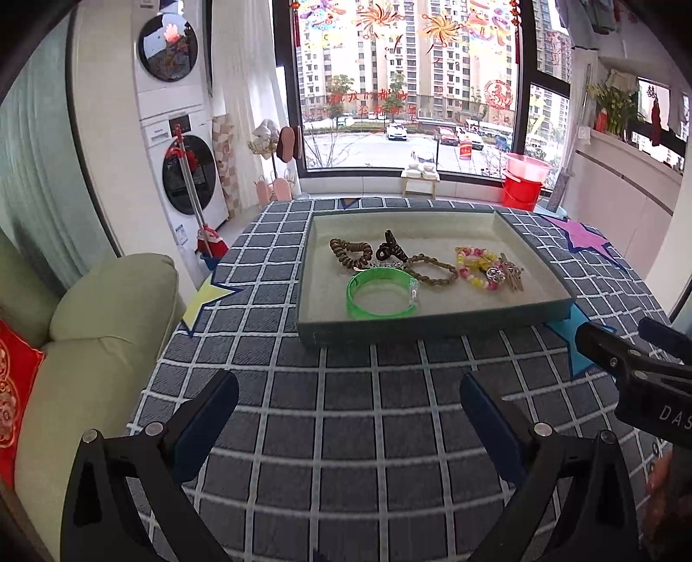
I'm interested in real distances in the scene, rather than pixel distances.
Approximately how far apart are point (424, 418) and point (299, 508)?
11.0 cm

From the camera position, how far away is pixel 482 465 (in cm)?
14.2

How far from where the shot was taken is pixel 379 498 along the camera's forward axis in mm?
134

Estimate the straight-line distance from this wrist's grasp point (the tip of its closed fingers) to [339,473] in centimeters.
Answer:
8.5

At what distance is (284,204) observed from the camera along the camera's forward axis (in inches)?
18.79

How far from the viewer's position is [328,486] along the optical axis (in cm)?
14.1

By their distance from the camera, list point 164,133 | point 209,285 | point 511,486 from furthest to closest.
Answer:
point 164,133 > point 209,285 > point 511,486

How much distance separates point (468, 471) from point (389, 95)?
2105mm

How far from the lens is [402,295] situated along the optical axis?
0.273 metres

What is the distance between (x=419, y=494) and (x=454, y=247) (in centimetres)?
29.8

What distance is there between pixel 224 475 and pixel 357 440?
0.333 feet

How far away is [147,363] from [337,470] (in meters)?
0.409

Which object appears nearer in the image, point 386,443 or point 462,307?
point 386,443

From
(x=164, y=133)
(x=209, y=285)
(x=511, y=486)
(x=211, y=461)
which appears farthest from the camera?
(x=164, y=133)

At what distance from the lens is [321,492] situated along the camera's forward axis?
13.8 cm

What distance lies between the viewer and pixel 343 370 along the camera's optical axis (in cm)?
21.3

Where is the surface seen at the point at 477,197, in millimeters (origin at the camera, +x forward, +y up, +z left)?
(1853, 784, -1029)

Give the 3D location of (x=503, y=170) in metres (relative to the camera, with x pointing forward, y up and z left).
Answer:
(1.581, 0.928, -1.149)

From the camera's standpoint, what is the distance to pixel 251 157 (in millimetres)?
1617

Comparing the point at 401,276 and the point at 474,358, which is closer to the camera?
the point at 474,358

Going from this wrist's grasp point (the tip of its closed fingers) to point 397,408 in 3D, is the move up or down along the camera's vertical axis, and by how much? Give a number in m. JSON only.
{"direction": "down", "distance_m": 0.049}

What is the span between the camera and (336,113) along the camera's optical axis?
1.661 metres

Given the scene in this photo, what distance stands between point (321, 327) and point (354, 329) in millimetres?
26

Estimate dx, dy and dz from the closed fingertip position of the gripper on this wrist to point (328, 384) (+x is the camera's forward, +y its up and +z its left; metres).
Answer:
(0.073, -0.036, 0.015)

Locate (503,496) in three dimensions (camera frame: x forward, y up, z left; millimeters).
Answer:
(120, -137, -105)

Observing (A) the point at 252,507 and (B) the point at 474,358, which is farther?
(B) the point at 474,358

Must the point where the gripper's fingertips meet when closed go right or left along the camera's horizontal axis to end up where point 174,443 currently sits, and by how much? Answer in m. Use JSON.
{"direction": "left", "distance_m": 0.050}
